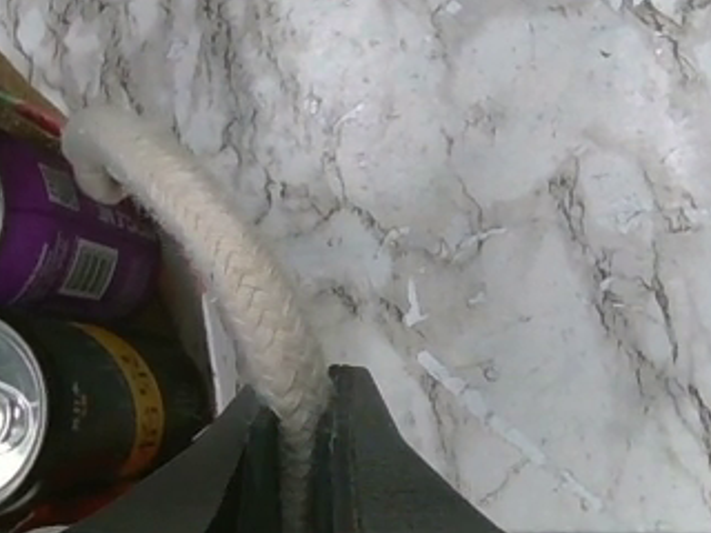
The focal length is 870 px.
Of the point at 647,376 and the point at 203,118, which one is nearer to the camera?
the point at 647,376

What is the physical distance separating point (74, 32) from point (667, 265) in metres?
0.279

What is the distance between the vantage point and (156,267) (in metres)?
0.321

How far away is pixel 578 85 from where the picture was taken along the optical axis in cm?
35.9

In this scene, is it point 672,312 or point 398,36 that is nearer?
point 672,312

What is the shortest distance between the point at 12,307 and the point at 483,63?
0.213 metres

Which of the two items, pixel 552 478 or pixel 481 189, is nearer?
pixel 552 478

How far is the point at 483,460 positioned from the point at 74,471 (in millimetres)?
169

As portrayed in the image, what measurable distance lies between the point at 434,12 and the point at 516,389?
163 mm

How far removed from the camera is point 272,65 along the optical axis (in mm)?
381

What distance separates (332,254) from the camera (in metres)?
0.362

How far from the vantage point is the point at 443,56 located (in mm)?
370

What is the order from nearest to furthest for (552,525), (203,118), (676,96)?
(552,525) < (676,96) < (203,118)

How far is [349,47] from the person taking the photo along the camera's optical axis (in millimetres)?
377

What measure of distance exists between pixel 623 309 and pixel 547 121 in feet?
0.271

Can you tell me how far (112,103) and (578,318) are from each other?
0.729ft

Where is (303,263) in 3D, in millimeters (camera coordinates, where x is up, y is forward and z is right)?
(1, 363, -22)

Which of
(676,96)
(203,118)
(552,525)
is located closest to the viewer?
(552,525)

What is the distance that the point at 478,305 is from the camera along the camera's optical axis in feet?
1.145

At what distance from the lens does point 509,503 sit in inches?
13.13

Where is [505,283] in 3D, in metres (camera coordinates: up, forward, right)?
(-0.007, 0.349, 0.060)

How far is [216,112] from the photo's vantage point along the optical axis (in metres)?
0.381

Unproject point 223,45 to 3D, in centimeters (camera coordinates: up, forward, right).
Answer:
(9.7, 38.6, -5.8)
